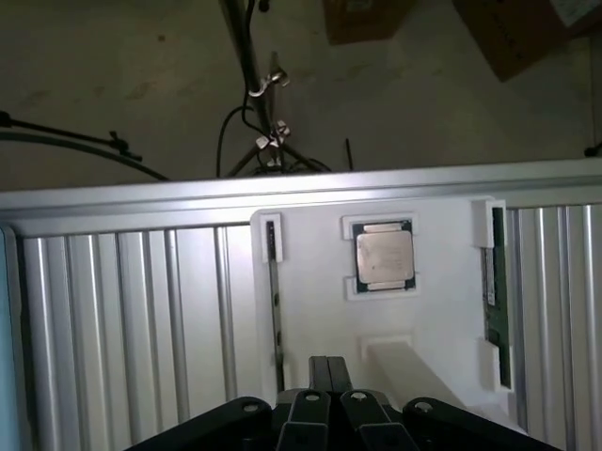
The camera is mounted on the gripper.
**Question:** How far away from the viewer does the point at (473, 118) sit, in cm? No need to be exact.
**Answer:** Depth: 116 centimeters.

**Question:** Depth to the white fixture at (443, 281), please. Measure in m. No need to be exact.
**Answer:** I'd say 0.29 meters.

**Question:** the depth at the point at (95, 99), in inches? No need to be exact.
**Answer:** It's about 44 inches away.

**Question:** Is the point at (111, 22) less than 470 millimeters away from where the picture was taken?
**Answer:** no

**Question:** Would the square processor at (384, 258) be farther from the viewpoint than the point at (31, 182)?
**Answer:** no

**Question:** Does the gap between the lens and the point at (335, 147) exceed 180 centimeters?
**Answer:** no

